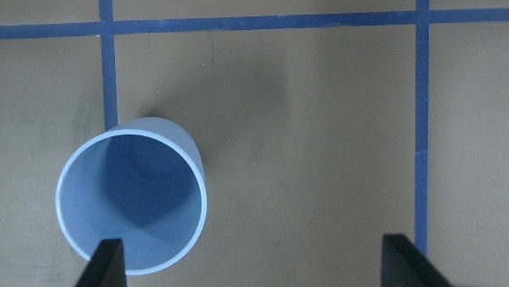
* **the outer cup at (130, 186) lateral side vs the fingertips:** left
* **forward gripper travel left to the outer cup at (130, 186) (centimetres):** 14
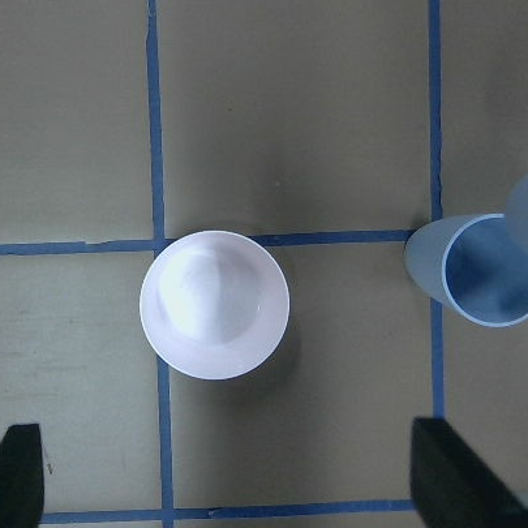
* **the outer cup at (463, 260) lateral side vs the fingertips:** right
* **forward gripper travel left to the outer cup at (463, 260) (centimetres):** 36
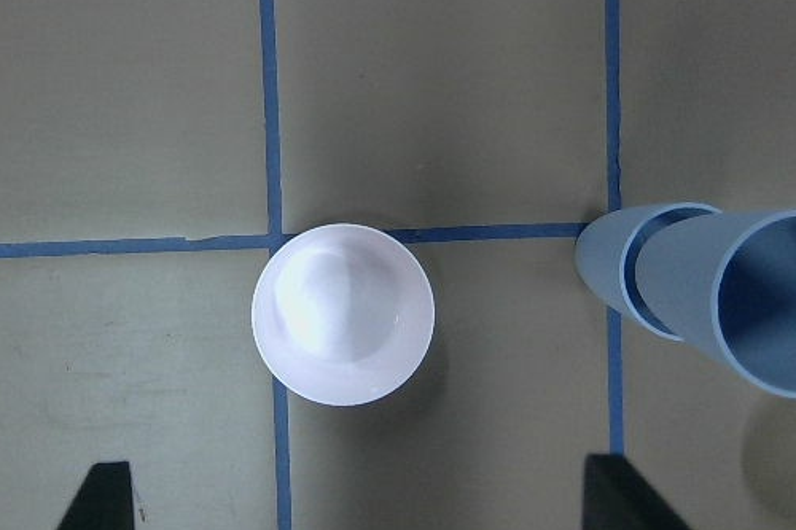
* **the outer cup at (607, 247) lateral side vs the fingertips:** right
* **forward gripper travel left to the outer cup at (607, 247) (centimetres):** 30
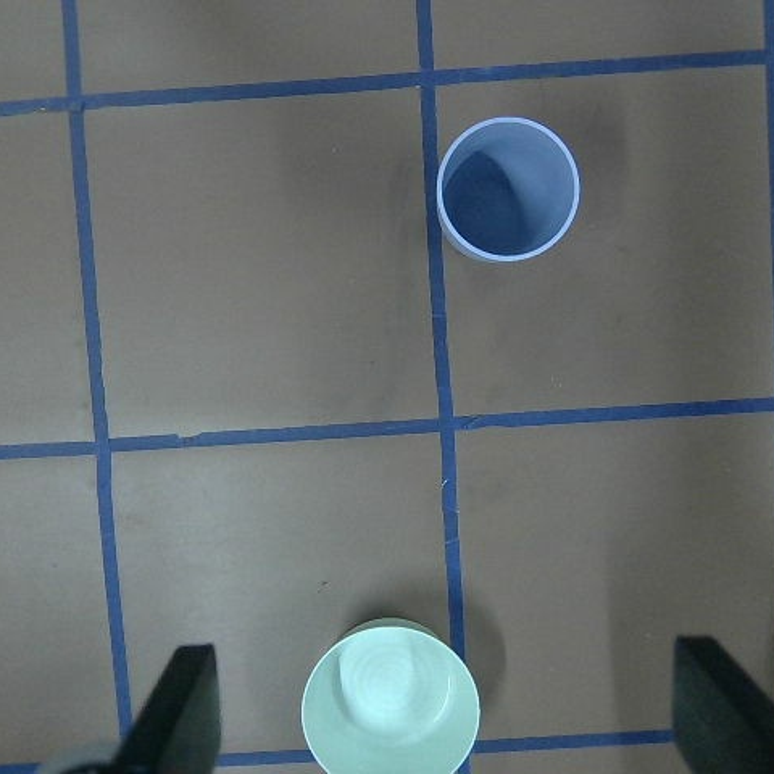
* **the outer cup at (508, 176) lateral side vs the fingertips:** right
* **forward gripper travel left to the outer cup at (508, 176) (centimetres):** 36
